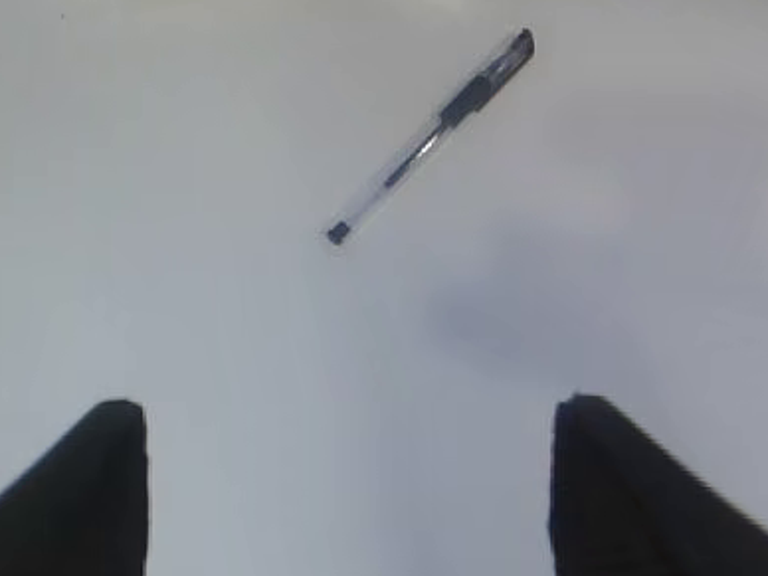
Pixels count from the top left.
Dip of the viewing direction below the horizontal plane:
71°
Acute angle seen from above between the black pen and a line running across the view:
47°
